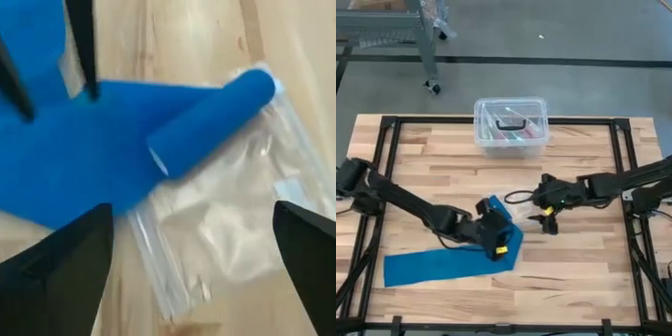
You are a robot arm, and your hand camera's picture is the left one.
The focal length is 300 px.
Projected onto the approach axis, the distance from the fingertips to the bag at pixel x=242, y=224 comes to 87 mm.
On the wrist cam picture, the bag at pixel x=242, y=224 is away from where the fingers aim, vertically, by 57 mm down.
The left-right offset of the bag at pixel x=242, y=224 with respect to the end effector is 42 mm right.
